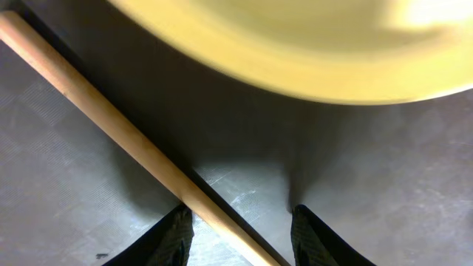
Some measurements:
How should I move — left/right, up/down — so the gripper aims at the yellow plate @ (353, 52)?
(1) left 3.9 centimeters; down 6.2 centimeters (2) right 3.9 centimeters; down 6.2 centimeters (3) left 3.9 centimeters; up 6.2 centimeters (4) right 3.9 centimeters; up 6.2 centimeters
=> 4
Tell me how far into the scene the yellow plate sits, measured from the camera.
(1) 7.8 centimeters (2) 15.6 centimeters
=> 1
